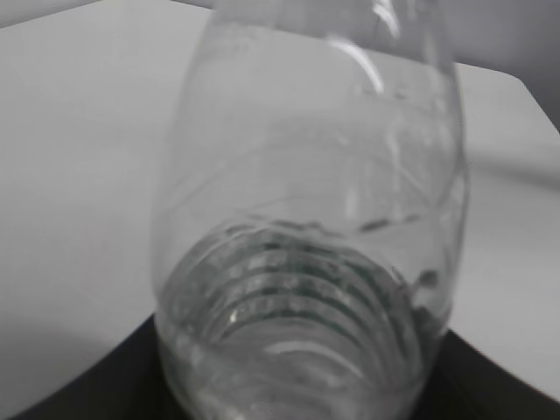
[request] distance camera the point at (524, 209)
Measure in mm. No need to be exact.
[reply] 299
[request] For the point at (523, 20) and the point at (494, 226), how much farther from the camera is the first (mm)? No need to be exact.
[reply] 304
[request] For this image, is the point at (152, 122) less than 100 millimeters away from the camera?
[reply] no
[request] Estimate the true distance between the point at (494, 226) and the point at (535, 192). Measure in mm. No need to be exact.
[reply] 70
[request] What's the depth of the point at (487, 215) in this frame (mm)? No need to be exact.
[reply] 286
